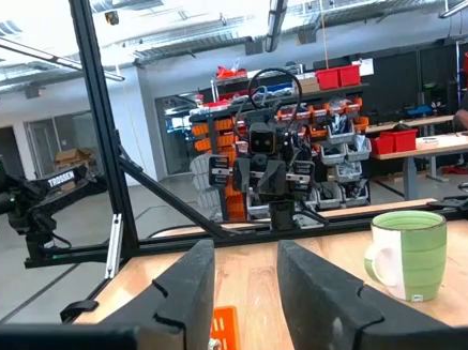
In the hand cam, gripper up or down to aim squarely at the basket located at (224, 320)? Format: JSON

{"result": "down"}

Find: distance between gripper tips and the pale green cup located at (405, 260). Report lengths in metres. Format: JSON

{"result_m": 0.401}

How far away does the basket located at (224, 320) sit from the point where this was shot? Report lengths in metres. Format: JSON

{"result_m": 0.404}

